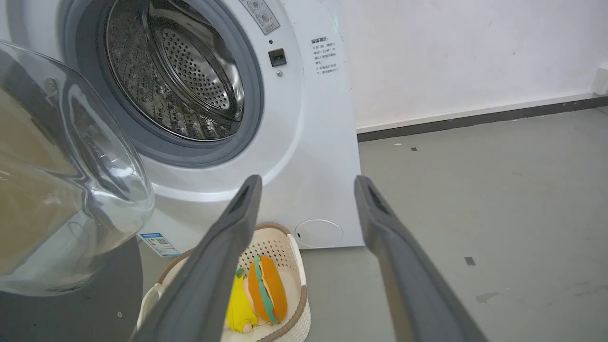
- the drum located at 175,71 camera distance: 72.5 cm
- camera range to the point at 155,275: 68.7 cm
- depth at the point at 275,146: 43.0 cm
